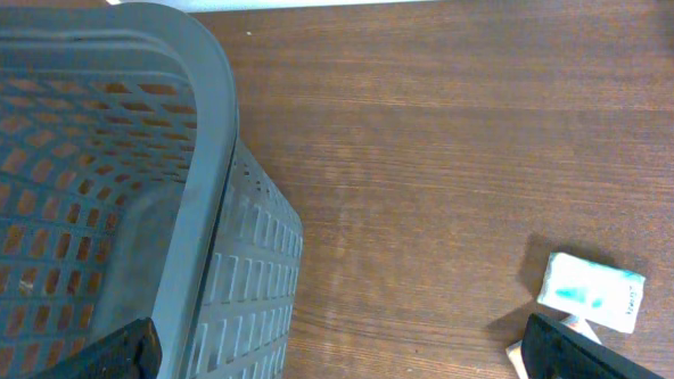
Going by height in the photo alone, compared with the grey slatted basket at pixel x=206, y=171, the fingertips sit lower.
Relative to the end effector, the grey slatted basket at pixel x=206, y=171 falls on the left.
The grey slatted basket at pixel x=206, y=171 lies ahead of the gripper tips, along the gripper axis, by 0.07 metres.
